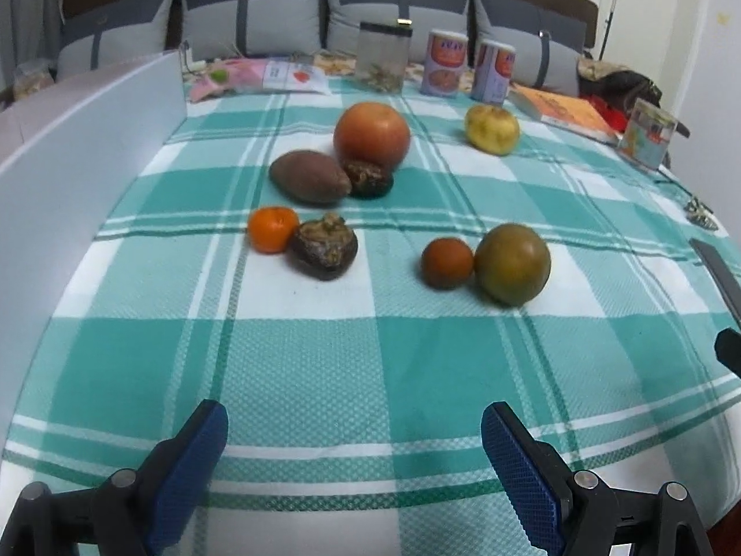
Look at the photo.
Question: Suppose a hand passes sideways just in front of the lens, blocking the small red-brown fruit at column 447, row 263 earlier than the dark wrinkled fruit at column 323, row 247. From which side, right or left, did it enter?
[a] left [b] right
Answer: [b]

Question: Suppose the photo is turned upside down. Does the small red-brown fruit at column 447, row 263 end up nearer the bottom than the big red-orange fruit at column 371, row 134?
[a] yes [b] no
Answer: [b]

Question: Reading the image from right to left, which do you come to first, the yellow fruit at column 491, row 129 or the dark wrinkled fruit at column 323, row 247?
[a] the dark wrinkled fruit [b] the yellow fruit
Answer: [b]

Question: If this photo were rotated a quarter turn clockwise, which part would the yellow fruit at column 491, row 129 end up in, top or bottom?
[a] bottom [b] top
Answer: [a]

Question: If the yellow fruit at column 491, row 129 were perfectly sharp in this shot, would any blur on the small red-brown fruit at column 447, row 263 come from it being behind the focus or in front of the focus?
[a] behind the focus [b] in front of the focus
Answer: [b]

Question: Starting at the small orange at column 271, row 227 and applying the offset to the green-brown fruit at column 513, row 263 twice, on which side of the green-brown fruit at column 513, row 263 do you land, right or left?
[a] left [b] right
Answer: [b]

